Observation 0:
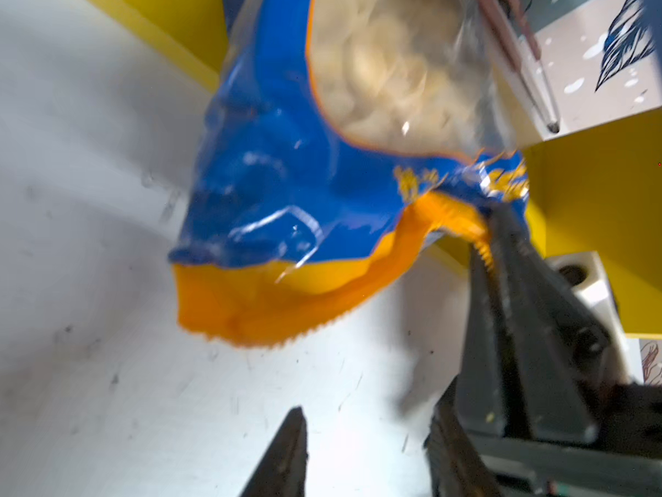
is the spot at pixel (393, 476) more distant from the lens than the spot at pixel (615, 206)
No.
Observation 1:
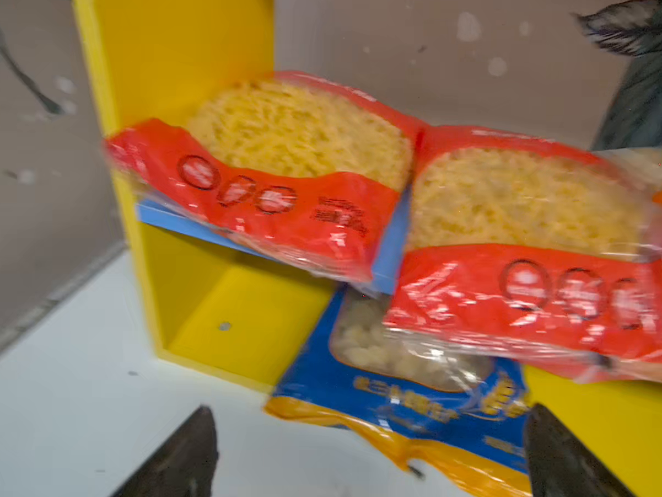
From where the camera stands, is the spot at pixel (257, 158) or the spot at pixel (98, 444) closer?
The spot at pixel (257, 158).
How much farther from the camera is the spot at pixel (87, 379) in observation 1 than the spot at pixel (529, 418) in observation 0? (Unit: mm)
186 mm.
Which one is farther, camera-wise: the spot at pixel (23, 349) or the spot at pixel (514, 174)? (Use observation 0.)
The spot at pixel (514, 174).
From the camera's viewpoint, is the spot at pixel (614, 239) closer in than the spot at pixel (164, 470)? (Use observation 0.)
No.
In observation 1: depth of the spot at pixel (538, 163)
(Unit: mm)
231 mm.
